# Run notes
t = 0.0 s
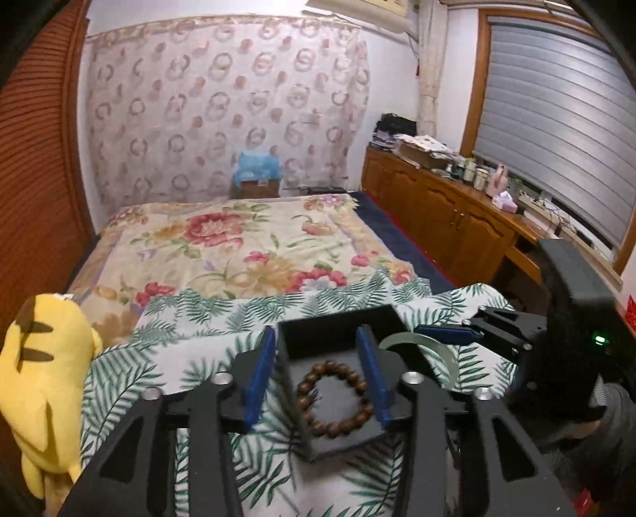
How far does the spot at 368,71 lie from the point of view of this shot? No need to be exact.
1.5 metres.
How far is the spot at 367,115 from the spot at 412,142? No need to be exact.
0.6 metres.
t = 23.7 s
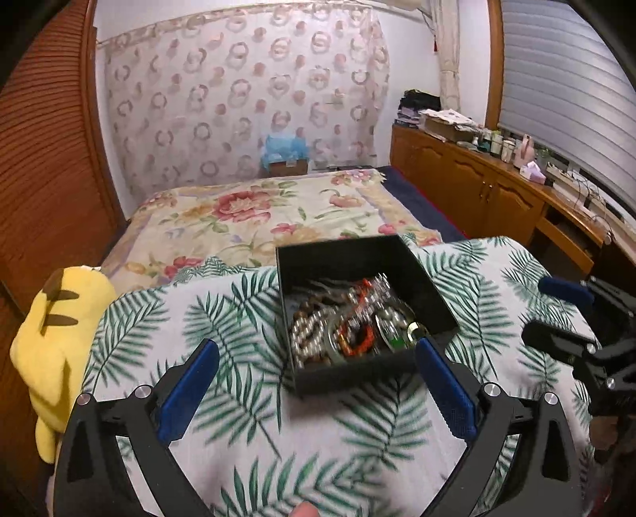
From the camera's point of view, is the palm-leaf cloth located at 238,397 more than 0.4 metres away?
Nope.
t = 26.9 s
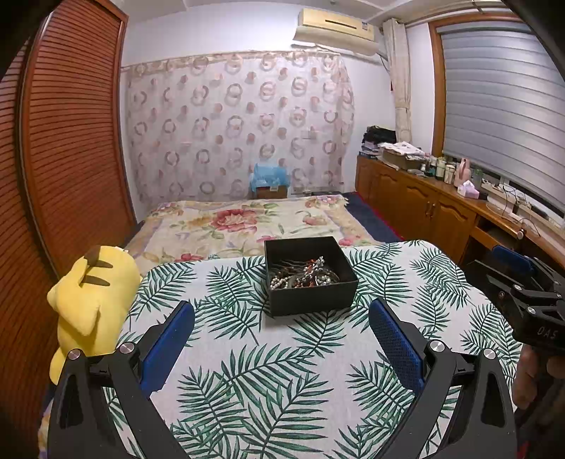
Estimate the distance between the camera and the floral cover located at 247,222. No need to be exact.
1.2 metres.
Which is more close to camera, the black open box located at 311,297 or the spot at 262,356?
The spot at 262,356.
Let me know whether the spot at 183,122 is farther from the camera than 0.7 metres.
Yep.
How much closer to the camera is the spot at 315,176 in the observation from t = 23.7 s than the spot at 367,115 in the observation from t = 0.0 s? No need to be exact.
0.6 metres.
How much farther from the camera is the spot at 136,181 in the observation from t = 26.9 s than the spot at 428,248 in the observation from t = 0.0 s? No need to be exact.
0.3 metres.
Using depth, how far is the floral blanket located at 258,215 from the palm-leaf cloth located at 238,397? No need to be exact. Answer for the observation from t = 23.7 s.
0.9 metres.
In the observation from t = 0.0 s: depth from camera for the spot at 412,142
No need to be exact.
1.5 metres.
